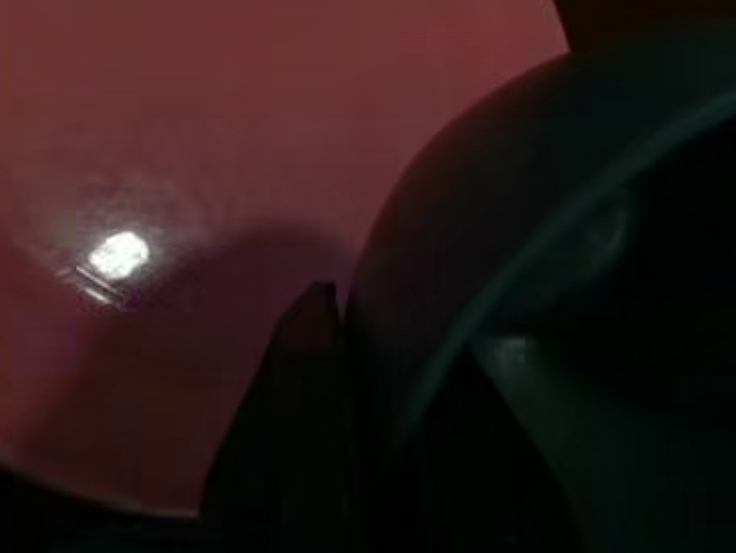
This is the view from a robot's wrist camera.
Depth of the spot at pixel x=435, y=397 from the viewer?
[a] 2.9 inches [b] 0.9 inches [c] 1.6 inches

a

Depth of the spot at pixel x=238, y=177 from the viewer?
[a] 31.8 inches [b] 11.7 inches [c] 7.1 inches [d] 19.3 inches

c

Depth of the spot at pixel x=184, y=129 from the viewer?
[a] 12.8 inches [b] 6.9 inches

b

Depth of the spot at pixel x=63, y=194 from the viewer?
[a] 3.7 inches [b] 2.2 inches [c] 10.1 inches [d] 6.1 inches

d

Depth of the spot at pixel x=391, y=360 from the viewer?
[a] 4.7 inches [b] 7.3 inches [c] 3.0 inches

c

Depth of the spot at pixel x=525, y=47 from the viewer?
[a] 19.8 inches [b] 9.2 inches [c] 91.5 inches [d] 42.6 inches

b

